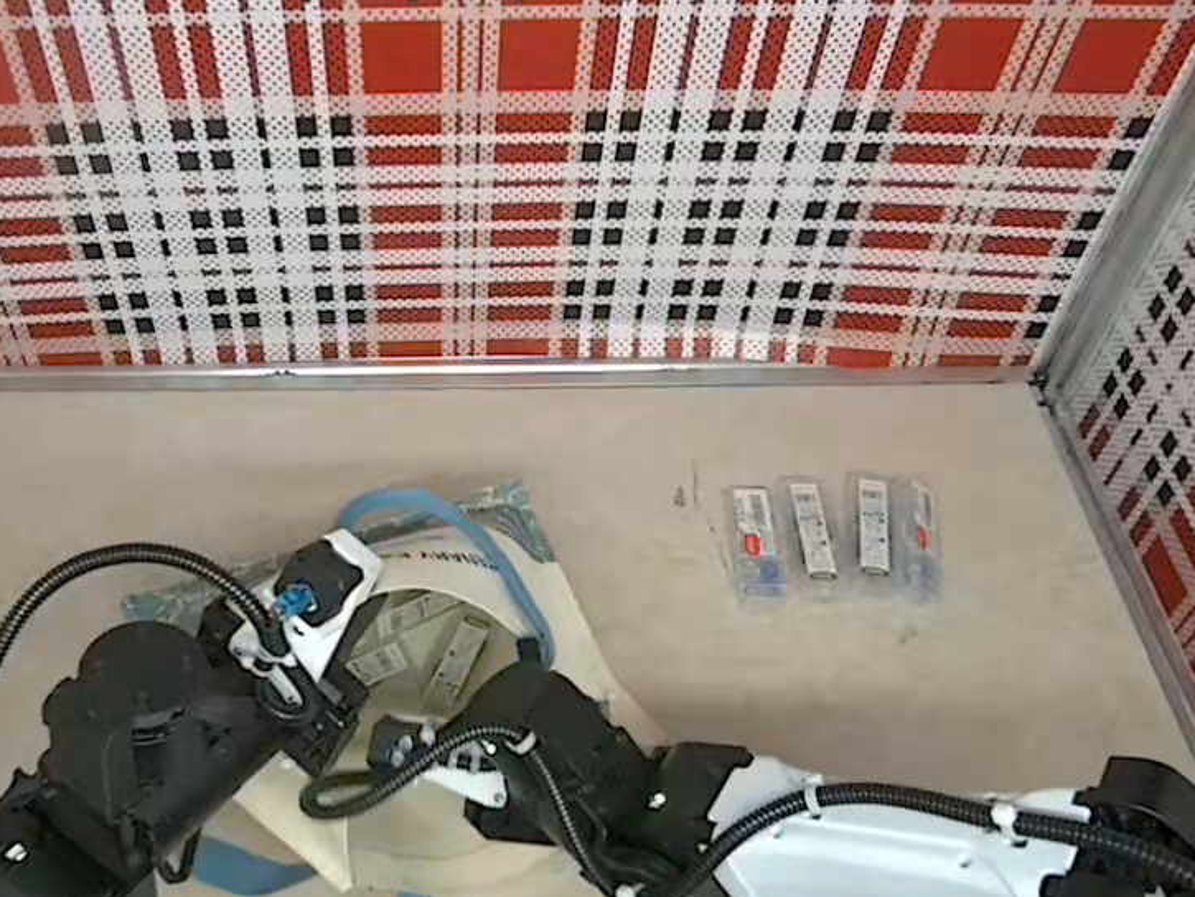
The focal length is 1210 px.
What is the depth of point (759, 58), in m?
1.019
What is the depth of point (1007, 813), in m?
0.492
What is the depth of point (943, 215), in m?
1.139
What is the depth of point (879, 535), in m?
1.087
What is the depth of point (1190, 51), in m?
1.000
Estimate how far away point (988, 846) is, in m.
0.504
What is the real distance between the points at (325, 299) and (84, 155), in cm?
27.2
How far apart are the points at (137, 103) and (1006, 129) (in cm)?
76.1
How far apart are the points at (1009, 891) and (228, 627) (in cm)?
38.9
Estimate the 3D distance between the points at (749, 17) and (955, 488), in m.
0.464
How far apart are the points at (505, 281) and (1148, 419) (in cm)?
62.1
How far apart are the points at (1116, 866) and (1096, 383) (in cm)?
85.7
